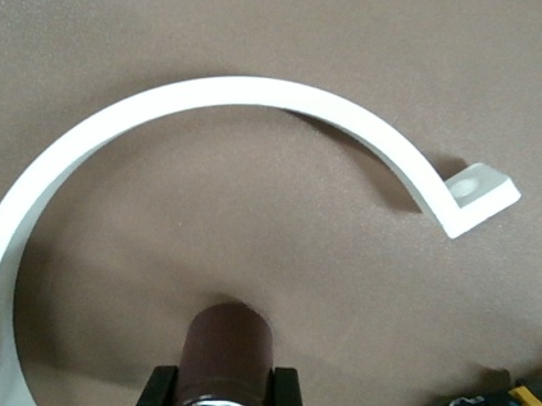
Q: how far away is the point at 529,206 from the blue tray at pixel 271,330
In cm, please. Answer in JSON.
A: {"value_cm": null}
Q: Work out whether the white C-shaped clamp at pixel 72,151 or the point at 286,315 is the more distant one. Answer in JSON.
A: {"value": "point at 286,315"}
